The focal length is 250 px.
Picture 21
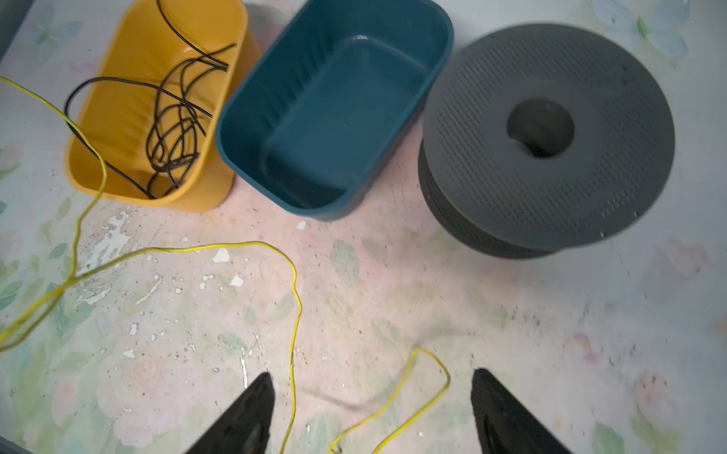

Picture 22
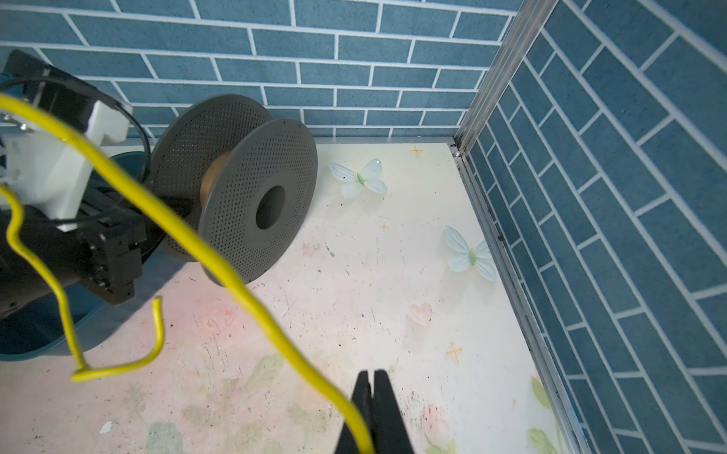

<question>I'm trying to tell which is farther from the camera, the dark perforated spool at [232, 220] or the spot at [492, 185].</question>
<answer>The spot at [492, 185].</answer>
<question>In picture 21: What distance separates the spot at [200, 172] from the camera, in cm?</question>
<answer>25.0 centimetres.</answer>
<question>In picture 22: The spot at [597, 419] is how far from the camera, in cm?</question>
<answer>36.3 centimetres.</answer>
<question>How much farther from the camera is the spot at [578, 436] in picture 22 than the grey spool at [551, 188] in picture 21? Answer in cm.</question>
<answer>17.4 centimetres.</answer>
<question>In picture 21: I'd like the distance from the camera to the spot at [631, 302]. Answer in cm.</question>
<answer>24.6 centimetres.</answer>
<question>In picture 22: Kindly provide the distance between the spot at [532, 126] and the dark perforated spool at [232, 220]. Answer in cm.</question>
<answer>47.9 centimetres.</answer>
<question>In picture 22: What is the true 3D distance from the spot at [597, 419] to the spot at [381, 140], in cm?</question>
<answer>56.6 centimetres.</answer>
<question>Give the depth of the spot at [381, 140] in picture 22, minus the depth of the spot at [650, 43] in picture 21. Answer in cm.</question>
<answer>26.2 centimetres.</answer>
